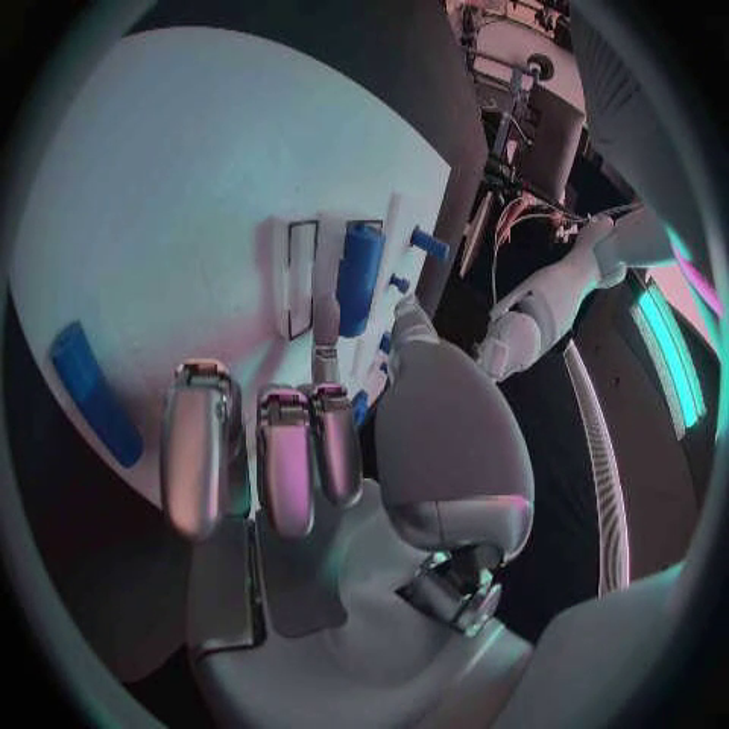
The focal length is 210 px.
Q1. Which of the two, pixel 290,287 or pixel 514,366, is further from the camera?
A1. Pixel 514,366.

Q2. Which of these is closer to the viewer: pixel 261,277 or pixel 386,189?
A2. Pixel 261,277.

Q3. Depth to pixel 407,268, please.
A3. 9.7 in.

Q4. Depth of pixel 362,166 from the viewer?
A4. 4.4 in.

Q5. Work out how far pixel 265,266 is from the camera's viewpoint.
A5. 3.7 in.

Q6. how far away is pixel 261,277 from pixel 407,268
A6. 7.8 in.

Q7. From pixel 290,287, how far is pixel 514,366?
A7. 13.9 in.

